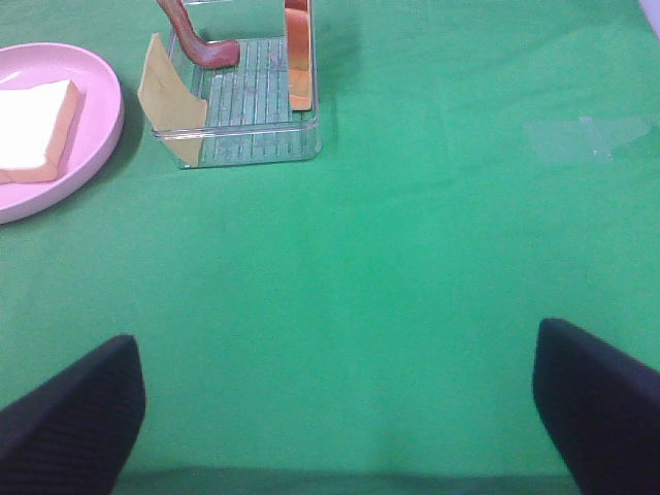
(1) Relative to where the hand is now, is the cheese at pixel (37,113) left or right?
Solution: It's left for the cheese at pixel (37,113).
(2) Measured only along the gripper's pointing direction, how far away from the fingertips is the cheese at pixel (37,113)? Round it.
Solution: Around 36cm to go.
